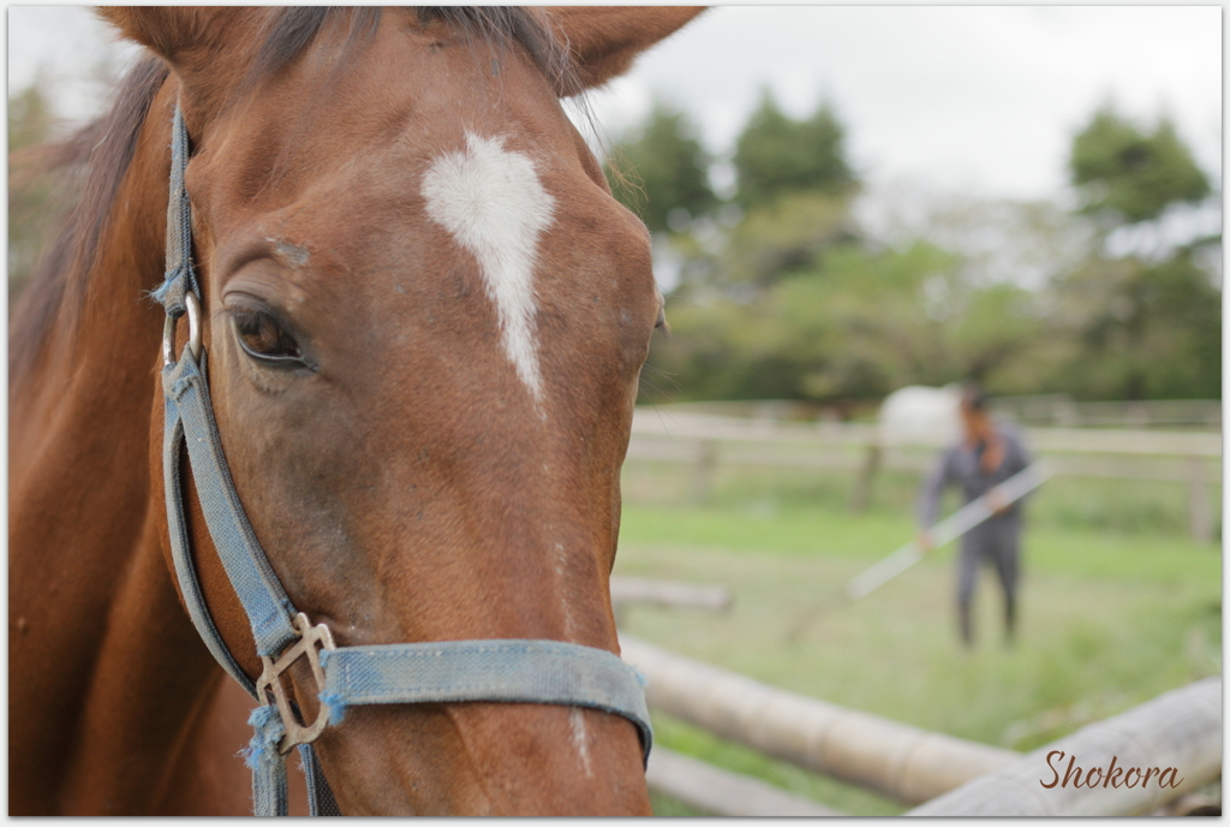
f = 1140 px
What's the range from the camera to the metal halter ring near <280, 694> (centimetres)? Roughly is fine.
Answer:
68 centimetres
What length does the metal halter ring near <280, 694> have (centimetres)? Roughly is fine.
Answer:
8 centimetres
